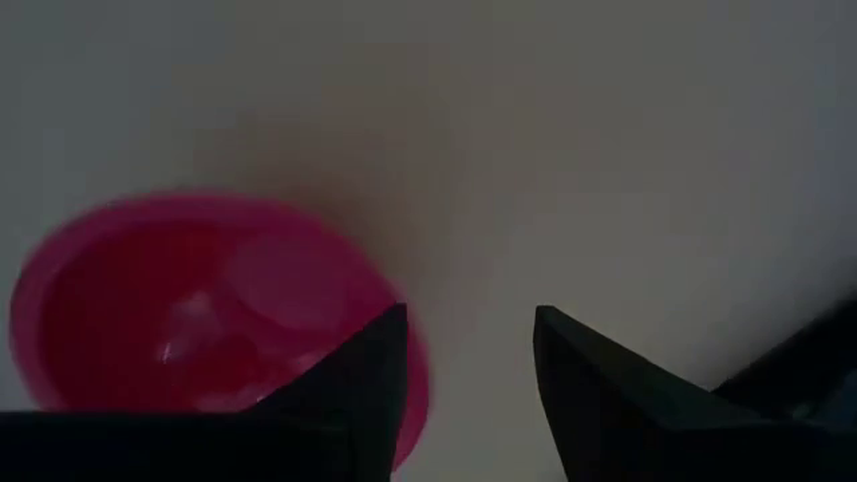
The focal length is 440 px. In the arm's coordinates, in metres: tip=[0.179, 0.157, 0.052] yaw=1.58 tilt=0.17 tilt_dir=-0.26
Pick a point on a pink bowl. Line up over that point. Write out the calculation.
Pink bowl: at (201, 315)
Where the gripper would land: (467, 223)
Gap right in the picture ≈ -0.091 m
Gap up in the picture ≈ -0.026 m
Picture right, in the arm's axes = (cos(yaw), sin(yaw)) = (cos(1.58), sin(1.58)) = (-0.009, 1.000)
Picture up, in the arm's axes = (-sin(yaw), cos(yaw)) = (-1.000, -0.009)
Move = gap right × picture right + gap up × picture up = -0.091 × (-0.009, 1.000) + (-0.026) × (-1.000, -0.009) = (0.027, -0.091) m
Goal = tip + move = (0.179, 0.157) + (0.027, -0.091) = (0.206, 0.066) m
Distance to move = √(0.027² + (-0.091)²) = 0.095 m
Lined up before the move (within 0.02 m)? 0.095 ≥ 0.02, so no
